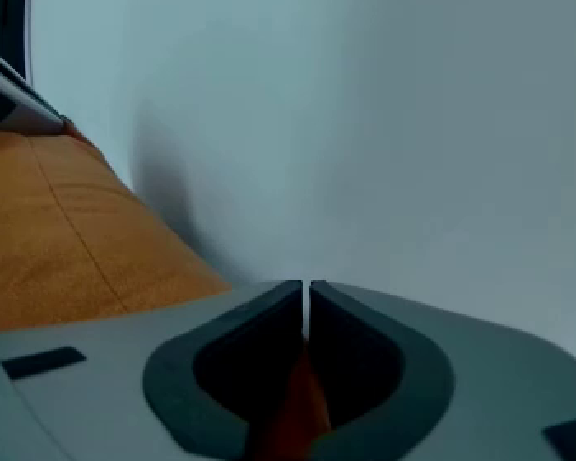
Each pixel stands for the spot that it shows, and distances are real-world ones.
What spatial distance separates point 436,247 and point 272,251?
0.432ft

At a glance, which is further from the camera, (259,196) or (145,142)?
(145,142)

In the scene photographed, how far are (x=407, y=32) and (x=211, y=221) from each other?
0.227 m

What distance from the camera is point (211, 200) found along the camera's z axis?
0.233 metres

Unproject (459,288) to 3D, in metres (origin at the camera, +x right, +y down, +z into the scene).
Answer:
(0.115, 0.046, 0.152)

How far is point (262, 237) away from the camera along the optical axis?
0.220 metres

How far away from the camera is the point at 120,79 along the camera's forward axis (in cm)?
23.4

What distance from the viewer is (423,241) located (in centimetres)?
14.8

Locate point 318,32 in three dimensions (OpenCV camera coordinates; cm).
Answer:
(1.6, -11.3, 11.2)

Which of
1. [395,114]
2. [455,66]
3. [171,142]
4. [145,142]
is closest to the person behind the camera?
[455,66]

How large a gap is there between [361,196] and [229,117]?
0.380 ft

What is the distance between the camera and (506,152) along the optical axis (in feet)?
0.320

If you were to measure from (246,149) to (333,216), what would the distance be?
0.274 feet

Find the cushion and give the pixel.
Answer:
[33, 221]

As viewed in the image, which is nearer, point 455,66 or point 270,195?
point 455,66

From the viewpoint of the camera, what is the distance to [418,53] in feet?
0.308

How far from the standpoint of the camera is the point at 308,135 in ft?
0.496

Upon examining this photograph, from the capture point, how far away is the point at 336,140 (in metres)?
0.143
